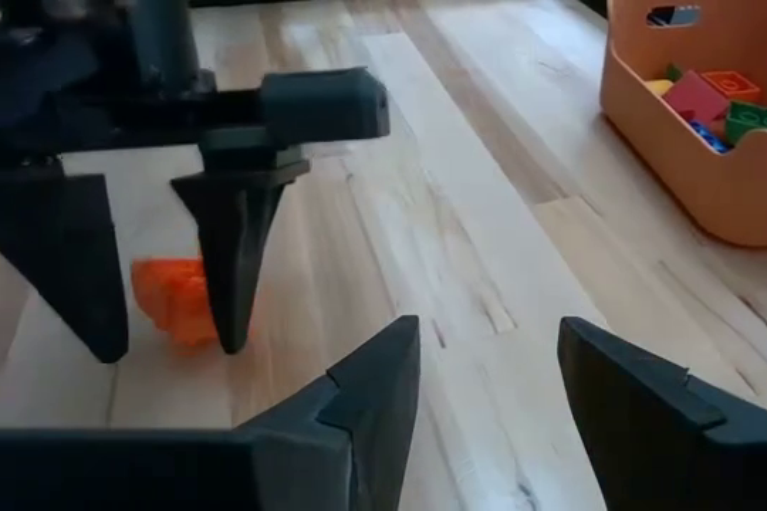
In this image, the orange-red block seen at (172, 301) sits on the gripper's left.
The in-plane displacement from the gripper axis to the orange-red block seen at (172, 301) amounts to 12.2 cm to the left and 2.6 cm down.
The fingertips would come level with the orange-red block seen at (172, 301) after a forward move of 7.1 cm.
